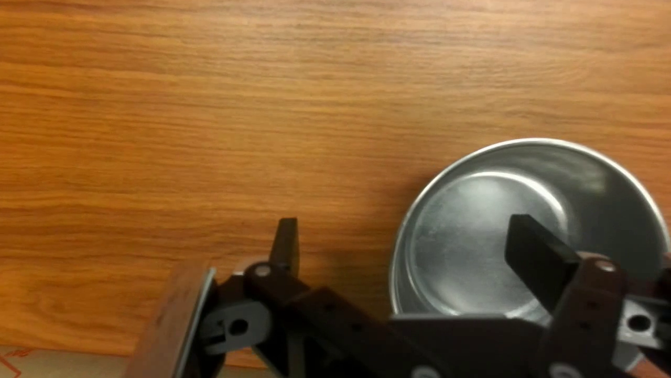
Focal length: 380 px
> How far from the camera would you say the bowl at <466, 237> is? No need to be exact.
222 millimeters
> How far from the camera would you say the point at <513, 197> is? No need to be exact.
217 millimeters
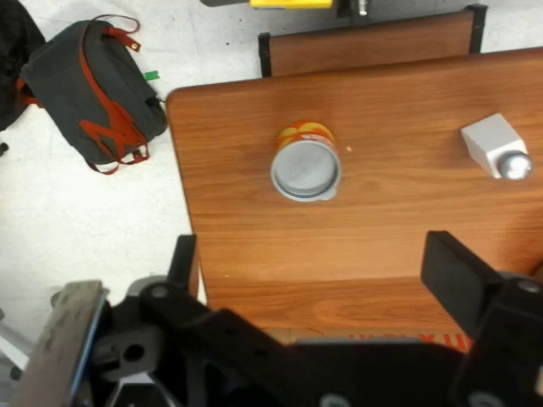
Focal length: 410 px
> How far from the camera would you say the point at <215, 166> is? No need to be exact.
468 millimeters
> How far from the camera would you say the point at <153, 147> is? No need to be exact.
1278 millimeters
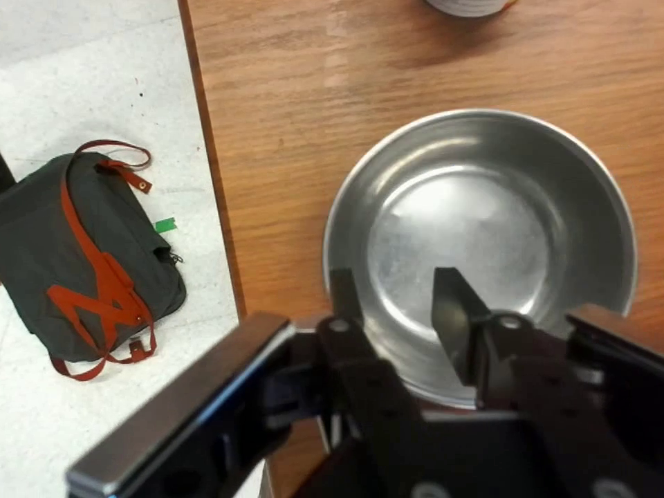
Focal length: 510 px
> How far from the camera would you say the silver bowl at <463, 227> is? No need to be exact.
242 millimeters
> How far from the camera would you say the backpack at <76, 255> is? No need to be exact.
912 millimeters
